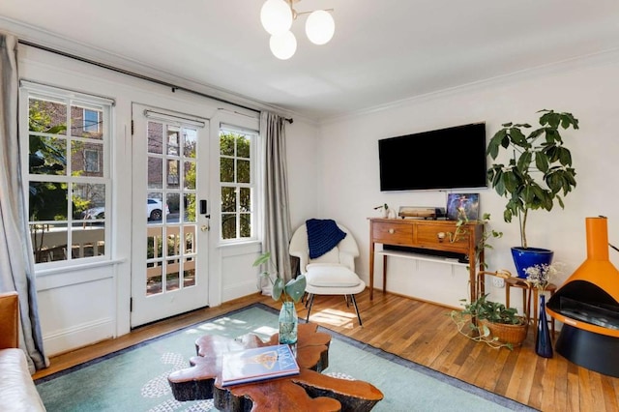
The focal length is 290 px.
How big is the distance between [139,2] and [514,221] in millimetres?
3461

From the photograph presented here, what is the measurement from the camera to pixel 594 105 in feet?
7.99

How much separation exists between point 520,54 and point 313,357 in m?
2.81

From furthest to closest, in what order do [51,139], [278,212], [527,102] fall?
[278,212]
[527,102]
[51,139]

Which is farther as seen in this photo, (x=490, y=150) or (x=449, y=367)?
(x=490, y=150)

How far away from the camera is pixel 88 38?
7.07ft

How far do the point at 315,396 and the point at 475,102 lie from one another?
122 inches

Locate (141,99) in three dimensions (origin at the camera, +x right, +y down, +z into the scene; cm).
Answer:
(-151, -96, 262)

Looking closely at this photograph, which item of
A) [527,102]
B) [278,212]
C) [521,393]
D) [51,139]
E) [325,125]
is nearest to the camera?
[521,393]

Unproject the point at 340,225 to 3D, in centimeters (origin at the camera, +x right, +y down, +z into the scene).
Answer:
(42, 27, 394)

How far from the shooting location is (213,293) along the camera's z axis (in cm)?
318

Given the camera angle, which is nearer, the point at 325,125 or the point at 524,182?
the point at 524,182

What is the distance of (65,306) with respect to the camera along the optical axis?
2240mm

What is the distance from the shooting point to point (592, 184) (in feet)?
8.00

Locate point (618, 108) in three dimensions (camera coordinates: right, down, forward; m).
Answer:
(2.48, -0.78, 2.34)

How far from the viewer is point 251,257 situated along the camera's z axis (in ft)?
11.7

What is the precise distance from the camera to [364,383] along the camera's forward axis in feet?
3.93

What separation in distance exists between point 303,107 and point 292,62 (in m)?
1.24

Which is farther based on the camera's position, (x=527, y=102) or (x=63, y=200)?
(x=527, y=102)

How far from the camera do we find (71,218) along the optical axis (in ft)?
7.58

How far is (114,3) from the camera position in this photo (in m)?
1.77

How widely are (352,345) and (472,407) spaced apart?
0.90 metres

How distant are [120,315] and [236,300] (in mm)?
1176
